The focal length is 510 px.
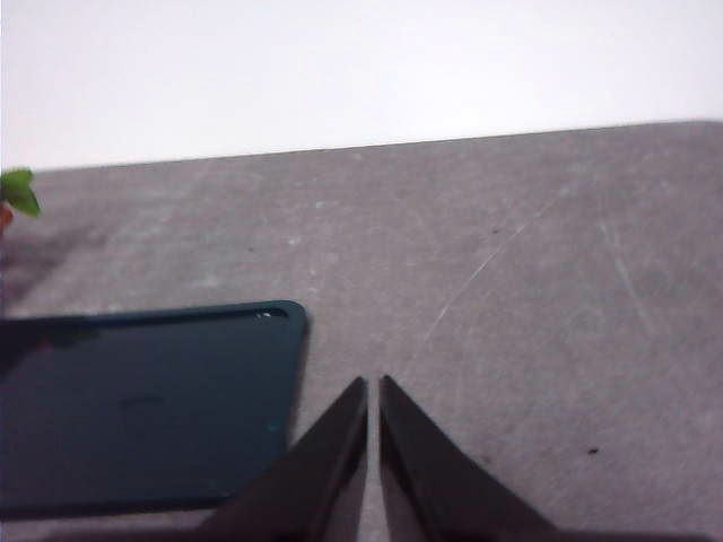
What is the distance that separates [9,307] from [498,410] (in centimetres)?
38.9

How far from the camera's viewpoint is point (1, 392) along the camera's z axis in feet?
1.047

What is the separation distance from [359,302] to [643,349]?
189 millimetres

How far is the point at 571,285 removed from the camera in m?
0.378

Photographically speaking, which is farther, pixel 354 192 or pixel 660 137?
pixel 660 137

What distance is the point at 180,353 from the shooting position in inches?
13.30

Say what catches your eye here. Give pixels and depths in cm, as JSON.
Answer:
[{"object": "black tray", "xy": [137, 408], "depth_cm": 29.9}]

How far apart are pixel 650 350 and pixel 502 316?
3.56 inches

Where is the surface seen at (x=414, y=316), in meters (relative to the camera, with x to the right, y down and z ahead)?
(0.031, 0.033, 0.359)

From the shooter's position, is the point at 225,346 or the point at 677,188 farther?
the point at 677,188

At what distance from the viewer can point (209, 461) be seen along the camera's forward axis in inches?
10.29

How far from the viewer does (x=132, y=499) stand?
0.245m

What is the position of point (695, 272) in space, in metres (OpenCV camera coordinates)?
(0.239, 0.002, 0.377)

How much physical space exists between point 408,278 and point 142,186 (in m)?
0.404

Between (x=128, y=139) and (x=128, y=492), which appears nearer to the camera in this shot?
(x=128, y=492)

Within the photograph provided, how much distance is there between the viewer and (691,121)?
0.674 meters

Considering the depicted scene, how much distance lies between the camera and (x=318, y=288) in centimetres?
40.1

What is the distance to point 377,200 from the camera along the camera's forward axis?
0.540m
